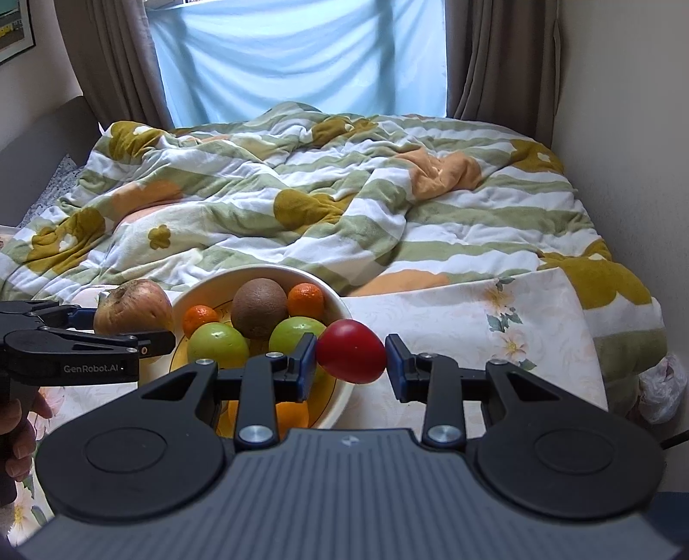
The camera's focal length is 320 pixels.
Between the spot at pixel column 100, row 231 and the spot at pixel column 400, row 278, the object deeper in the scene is the spot at pixel column 100, row 231.
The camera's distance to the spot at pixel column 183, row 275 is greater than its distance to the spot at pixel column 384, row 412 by 37.8 centimetres.
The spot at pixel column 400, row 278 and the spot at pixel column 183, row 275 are 43.8 centimetres apart.
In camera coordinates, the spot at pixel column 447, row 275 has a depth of 50.2 centimetres.
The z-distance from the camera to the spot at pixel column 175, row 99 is 122.8 centimetres.
